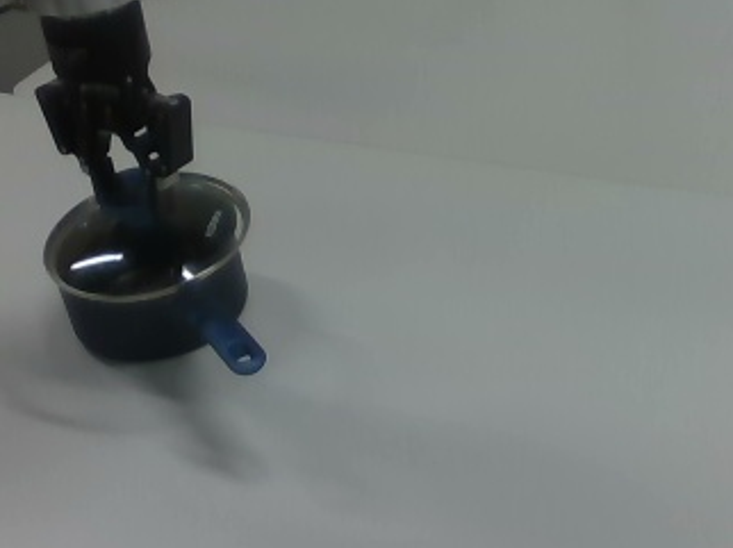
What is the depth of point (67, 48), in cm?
102.8
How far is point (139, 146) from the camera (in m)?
1.071
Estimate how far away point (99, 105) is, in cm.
107.7
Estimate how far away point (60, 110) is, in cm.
111.1
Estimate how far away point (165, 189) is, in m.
1.091
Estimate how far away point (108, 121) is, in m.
1.081
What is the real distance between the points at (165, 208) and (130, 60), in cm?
12.5
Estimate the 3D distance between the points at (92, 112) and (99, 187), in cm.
7.4
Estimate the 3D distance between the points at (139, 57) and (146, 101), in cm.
3.3
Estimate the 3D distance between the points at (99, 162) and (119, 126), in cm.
6.9
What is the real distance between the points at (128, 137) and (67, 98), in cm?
7.6
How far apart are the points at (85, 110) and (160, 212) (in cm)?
9.9
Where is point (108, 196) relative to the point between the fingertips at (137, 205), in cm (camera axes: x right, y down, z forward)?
-2.7, -0.8, 1.1
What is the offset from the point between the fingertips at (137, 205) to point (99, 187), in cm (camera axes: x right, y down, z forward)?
-3.2, -1.5, 0.0
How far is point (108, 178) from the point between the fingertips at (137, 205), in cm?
3.5
